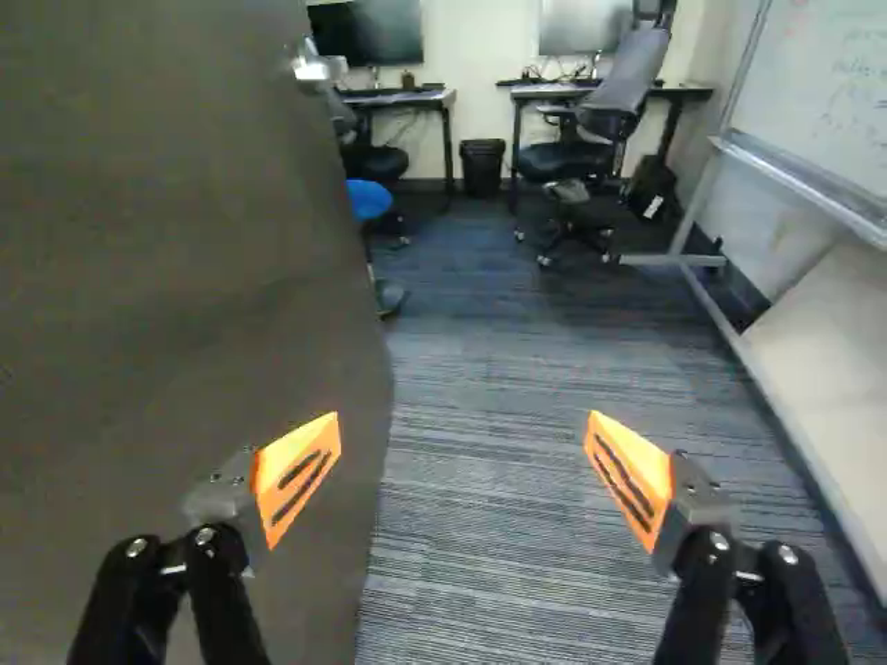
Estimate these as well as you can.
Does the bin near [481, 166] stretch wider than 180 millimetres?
yes
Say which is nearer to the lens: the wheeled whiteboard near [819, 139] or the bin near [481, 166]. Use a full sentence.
In the depth comparison of the wheeled whiteboard near [819, 139] and the bin near [481, 166], the closer one is the wheeled whiteboard.
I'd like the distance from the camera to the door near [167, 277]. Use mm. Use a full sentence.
Relative to the camera, the door near [167, 277] sits at a depth of 309 millimetres.
